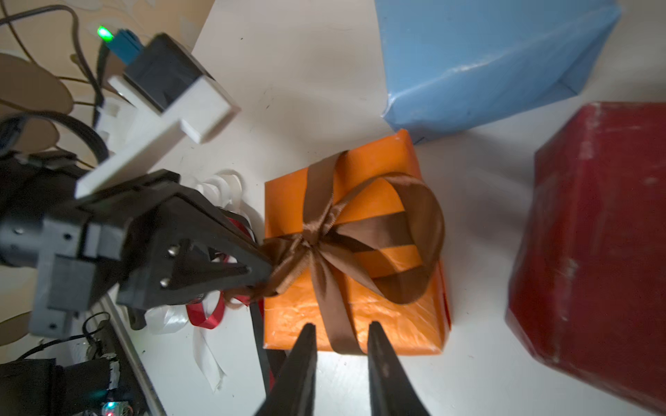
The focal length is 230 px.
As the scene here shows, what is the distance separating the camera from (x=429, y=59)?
0.547 ft

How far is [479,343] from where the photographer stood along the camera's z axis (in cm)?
18.3

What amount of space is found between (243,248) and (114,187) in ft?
0.261

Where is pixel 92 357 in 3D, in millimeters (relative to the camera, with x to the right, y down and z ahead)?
(-431, 251, 407)

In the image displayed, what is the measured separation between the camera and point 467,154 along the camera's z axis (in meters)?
0.216

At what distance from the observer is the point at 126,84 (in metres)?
0.127

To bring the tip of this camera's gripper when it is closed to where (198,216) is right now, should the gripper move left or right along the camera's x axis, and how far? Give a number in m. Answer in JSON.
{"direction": "left", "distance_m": 0.093}

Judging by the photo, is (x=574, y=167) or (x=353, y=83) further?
(x=353, y=83)

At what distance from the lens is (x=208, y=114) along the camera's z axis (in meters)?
0.131

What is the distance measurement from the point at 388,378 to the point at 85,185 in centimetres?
17.2

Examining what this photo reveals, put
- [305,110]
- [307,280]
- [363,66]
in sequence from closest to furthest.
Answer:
[307,280] < [363,66] < [305,110]

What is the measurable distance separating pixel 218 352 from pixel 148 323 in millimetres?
148

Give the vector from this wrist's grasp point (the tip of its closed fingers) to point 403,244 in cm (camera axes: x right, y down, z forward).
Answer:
(4.0, -2.7, 4.9)

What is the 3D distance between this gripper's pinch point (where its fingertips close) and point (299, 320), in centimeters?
8.9

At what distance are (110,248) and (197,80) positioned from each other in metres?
0.091

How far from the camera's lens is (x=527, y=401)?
0.165m

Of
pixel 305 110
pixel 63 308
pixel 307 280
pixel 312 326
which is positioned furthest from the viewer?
pixel 305 110

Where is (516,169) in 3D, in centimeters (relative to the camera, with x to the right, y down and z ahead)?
(15.0, -2.7, 19.7)

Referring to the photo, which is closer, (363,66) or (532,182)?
(532,182)

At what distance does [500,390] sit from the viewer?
0.566 feet

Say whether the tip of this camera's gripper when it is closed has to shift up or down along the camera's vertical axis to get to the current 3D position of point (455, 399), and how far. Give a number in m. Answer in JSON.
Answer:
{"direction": "down", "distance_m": 0.093}

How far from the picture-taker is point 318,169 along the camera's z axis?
0.181 metres

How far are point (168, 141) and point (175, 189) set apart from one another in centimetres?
3.5

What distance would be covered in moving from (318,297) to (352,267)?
34mm

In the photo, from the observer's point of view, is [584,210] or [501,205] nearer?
[584,210]

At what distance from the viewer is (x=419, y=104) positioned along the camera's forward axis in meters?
0.185

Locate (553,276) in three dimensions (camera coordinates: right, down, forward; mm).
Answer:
(107, 34, 116)
